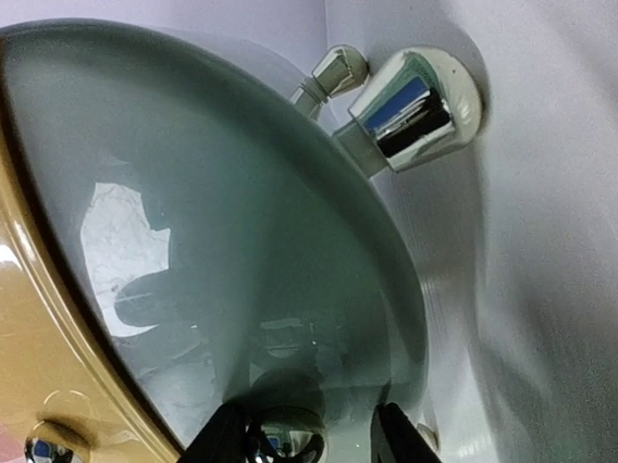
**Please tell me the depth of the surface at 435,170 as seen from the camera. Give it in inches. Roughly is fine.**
4 in

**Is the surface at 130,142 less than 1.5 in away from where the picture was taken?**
No

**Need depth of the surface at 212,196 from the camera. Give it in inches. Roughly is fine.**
3 in

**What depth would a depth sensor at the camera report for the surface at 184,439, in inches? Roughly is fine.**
4 in

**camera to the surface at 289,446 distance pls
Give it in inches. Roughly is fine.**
3 in

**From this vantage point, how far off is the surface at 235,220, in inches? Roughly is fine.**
3 in

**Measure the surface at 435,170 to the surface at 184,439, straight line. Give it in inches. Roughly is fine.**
4 in

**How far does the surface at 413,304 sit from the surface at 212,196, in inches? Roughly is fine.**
2 in

